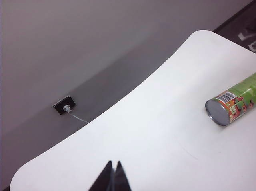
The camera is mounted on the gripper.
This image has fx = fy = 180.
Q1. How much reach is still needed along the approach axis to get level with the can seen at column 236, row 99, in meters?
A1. Still 0.273 m.

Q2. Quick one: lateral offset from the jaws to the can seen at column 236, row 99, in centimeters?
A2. 23.0 cm right.

